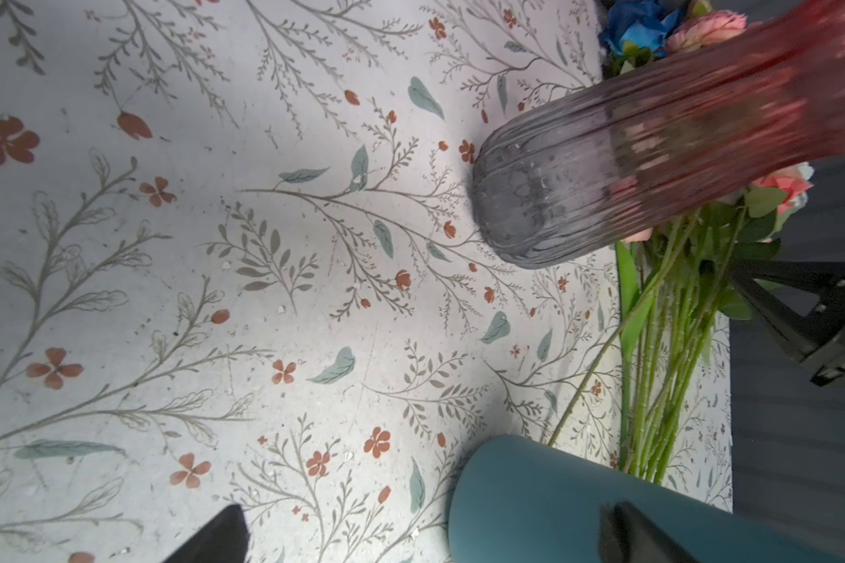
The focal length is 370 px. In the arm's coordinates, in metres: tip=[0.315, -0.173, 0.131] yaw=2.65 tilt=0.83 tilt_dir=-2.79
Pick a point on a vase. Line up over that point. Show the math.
Vase: pixel (825, 82)
Going straight down, the gripper lands at: (288, 447)
Offset right in the picture ≈ 0.135 m
Offset up in the picture ≈ 0.135 m
Picture right, in the arm's axes = (cos(yaw), sin(yaw)) = (cos(2.65), sin(2.65)) = (-0.882, 0.472)
Picture up, in the arm's axes = (-sin(yaw), cos(yaw)) = (-0.472, -0.882)
Move = offset right * picture right + offset up * picture up = 0.135 * (-0.882, 0.472) + 0.135 * (-0.472, -0.882) = (-0.183, -0.055) m
New position = tip + move = (0.315, -0.173) + (-0.183, -0.055) = (0.132, -0.228) m
Distance to move = sqrt((-0.183)^2 + (-0.055)^2) = 0.191 m
Lined up before moving (within 0.02 m)? 0.191 >= 0.02, so no
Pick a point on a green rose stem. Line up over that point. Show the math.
Green rose stem: pixel (677, 241)
Going straight down, the gripper lands at: (288, 447)
Offset right in the picture ≈ 0.384 m
Offset up in the picture ≈ 0.158 m
Picture right, in the arm's axes = (cos(yaw), sin(yaw)) = (cos(2.65), sin(2.65)) = (-0.882, 0.472)
Picture up, in the arm's axes = (-sin(yaw), cos(yaw)) = (-0.472, -0.882)
Move = offset right * picture right + offset up * picture up = 0.384 * (-0.882, 0.472) + 0.158 * (-0.472, -0.882) = (-0.413, 0.042) m
New position = tip + move = (0.315, -0.173) + (-0.413, 0.042) = (-0.098, -0.131) m
Distance to move = sqrt((-0.413)^2 + 0.042^2) = 0.415 m
Lined up before moving (within 0.02 m)? 0.415 >= 0.02, so no
